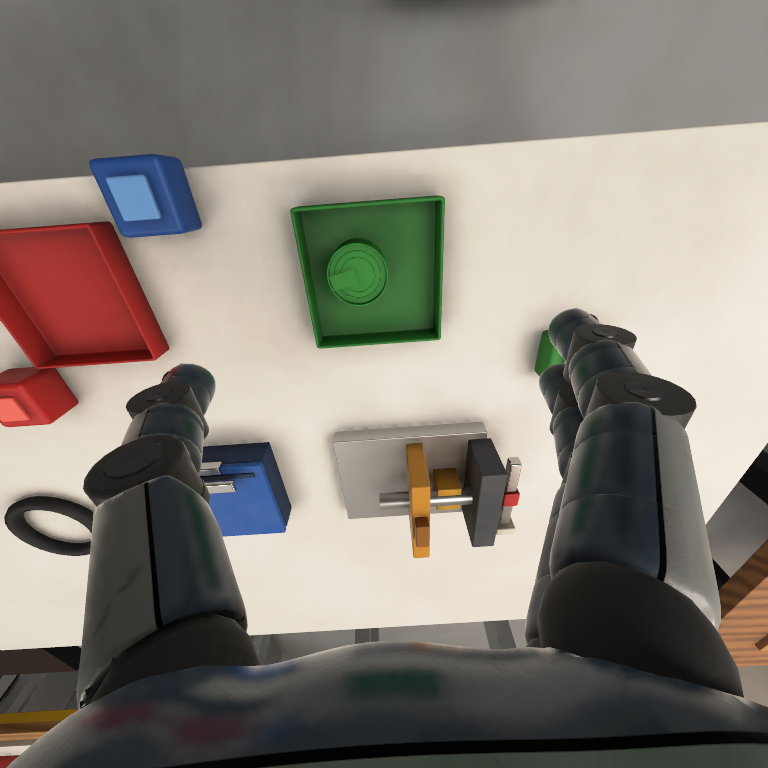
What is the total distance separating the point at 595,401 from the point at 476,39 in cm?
110.4

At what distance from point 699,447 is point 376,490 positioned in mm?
473

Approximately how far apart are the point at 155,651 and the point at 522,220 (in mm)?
358

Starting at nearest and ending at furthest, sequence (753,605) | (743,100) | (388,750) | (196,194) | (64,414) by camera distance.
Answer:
(388,750) < (196,194) < (64,414) < (753,605) < (743,100)

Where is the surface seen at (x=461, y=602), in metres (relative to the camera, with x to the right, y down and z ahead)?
(0.168, 0.473, 0.690)

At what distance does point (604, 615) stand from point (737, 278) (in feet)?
1.567

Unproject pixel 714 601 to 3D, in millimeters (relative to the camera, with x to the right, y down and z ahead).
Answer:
(39, 25, 37)

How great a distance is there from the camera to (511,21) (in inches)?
29.77

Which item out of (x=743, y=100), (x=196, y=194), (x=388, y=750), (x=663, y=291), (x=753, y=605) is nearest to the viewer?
(x=388, y=750)

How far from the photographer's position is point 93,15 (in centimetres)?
73.4

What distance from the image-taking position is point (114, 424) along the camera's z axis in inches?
16.29

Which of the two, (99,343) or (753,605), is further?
(753,605)

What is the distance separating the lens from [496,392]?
0.403 m

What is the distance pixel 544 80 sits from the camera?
0.813 meters

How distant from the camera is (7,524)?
0.484m

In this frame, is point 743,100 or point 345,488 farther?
point 743,100

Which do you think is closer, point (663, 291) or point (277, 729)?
point (277, 729)

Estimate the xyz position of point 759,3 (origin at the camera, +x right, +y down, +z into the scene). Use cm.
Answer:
(88.5, -89.7, 75.1)

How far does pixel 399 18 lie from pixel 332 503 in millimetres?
1083

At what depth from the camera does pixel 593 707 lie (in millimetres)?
27

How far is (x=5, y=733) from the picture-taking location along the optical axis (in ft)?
3.635

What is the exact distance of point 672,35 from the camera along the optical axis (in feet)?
2.544

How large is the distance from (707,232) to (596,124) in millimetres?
825
